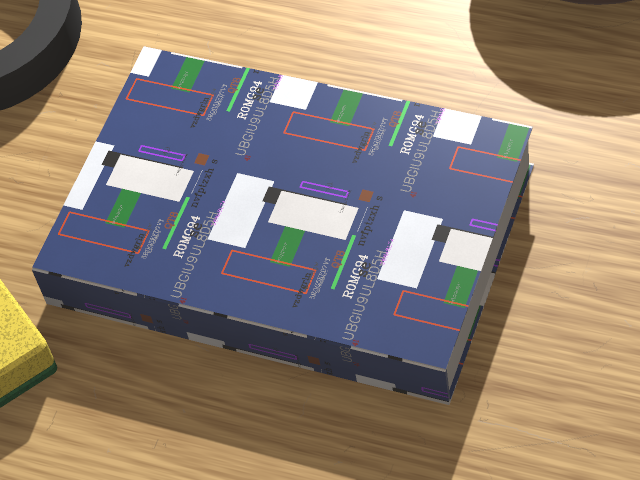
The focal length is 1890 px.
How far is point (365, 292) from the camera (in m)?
0.847
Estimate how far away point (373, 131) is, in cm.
89.8
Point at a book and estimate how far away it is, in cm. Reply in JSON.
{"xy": [290, 221], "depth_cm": 87.4}
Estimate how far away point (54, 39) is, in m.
0.964
